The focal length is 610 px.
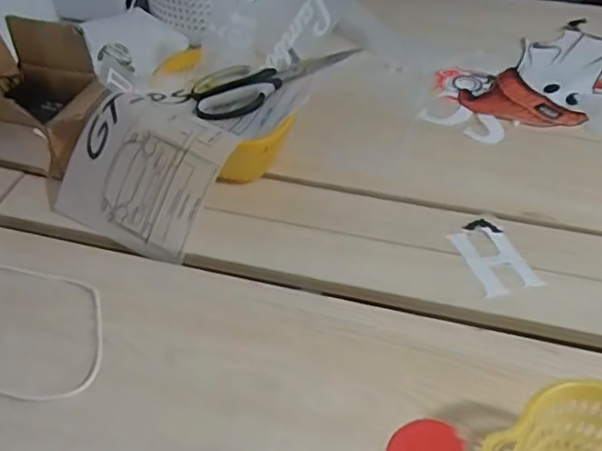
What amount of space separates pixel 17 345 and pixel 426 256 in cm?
35.3

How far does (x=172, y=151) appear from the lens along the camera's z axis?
1.845ft

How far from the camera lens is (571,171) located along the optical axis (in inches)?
25.43

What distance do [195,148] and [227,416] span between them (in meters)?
0.244

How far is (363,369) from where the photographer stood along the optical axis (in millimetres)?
462

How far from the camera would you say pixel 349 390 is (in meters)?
0.450

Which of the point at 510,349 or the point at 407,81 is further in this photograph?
the point at 407,81

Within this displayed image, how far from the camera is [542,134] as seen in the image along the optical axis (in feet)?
2.304

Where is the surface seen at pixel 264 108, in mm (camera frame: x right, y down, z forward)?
(-38, -121, 639)

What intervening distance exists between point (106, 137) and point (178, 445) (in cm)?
30.2

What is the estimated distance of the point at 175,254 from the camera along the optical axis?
0.567 m

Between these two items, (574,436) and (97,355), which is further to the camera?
(97,355)

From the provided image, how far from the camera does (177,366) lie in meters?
0.467

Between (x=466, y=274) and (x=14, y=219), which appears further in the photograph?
(x=14, y=219)

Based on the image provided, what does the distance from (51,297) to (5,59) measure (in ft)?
1.050

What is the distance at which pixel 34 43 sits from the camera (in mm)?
664

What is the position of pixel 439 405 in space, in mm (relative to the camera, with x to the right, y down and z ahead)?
(100, 130, 441)

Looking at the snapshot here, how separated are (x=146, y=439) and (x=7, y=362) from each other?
0.131 meters

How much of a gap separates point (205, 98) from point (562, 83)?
464 mm

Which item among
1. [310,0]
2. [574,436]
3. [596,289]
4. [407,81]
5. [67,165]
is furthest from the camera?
[407,81]

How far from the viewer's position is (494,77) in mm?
809

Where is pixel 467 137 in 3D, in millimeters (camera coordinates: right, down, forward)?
(192, -102, 709)

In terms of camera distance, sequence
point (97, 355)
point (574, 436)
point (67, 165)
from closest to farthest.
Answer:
point (574, 436) < point (97, 355) < point (67, 165)
